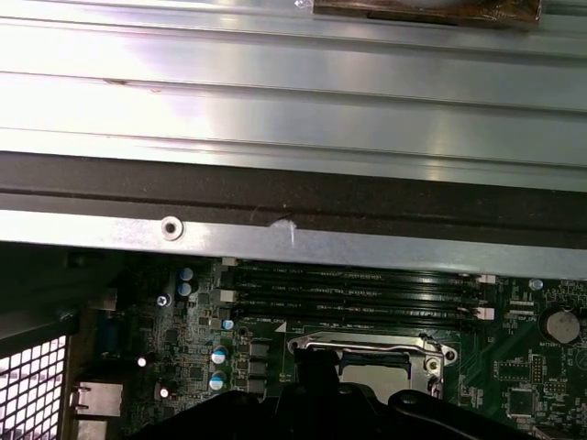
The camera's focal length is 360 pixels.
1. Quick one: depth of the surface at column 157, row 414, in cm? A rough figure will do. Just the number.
21
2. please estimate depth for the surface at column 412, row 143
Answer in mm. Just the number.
248
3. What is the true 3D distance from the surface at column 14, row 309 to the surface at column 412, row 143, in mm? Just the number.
232
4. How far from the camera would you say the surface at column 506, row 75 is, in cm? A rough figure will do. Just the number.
25
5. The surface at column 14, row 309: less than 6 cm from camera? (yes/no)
no
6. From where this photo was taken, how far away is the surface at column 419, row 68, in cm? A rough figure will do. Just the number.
25
